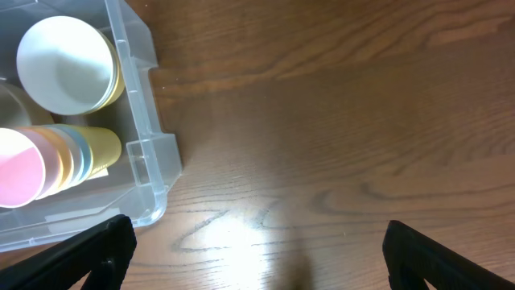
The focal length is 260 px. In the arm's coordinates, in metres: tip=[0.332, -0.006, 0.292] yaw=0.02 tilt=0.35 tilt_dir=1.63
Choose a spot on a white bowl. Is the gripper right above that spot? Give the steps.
White bowl: at (65, 60)
Going straight down, the gripper lands at: (258, 151)
Error right in the picture ≈ -0.253 m
Error up in the picture ≈ 0.123 m
Picture right, in the arm's axes = (cos(yaw), sin(yaw)) = (cos(0.02), sin(0.02)) = (1.000, 0.020)
Picture up, in the arm's axes = (-sin(yaw), cos(yaw)) = (-0.020, 1.000)
Move = error right × picture right + error up × picture up = -0.253 × (1.000, 0.020) + 0.123 × (-0.020, 1.000) = (-0.255, 0.118) m
Target = tip + move = (0.332, -0.006) + (-0.255, 0.118) = (0.077, 0.112) m
Length of the move = √((-0.255)² + 0.118²) = 0.281 m
Lined up (within 0.02 m)? 0.281 ≥ 0.02, so no
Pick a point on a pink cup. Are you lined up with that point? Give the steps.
Pink cup: at (22, 163)
Going straight down, the gripper lands at: (258, 151)
Error right in the picture ≈ -0.220 m
Error up in the picture ≈ 0.003 m
Picture right, in the arm's axes = (cos(yaw), sin(yaw)) = (cos(0.02), sin(0.02)) = (1.000, 0.020)
Picture up, in the arm's axes = (-sin(yaw), cos(yaw)) = (-0.020, 1.000)
Move = error right × picture right + error up × picture up = -0.220 × (1.000, 0.020) + 0.003 × (-0.020, 1.000) = (-0.220, -0.001) m
Target = tip + move = (0.332, -0.006) + (-0.220, -0.001) = (0.112, -0.007) m
Length of the move = √((-0.220)² + (-0.001)²) = 0.220 m
Lined up (within 0.02 m)? 0.220 ≥ 0.02, so no
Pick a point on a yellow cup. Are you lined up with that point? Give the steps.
Yellow cup: at (102, 140)
Going straight down, the gripper lands at: (258, 151)
Error right in the picture ≈ -0.207 m
Error up in the picture ≈ 0.019 m
Picture right, in the arm's axes = (cos(yaw), sin(yaw)) = (cos(0.02), sin(0.02)) = (1.000, 0.020)
Picture up, in the arm's axes = (-sin(yaw), cos(yaw)) = (-0.020, 1.000)
Move = error right × picture right + error up × picture up = -0.207 × (1.000, 0.020) + 0.019 × (-0.020, 1.000) = (-0.207, 0.015) m
Target = tip + move = (0.332, -0.006) + (-0.207, 0.015) = (0.125, 0.009) m
Length of the move = √((-0.207)² + 0.015²) = 0.208 m
Lined up (within 0.02 m)? 0.208 ≥ 0.02, so no
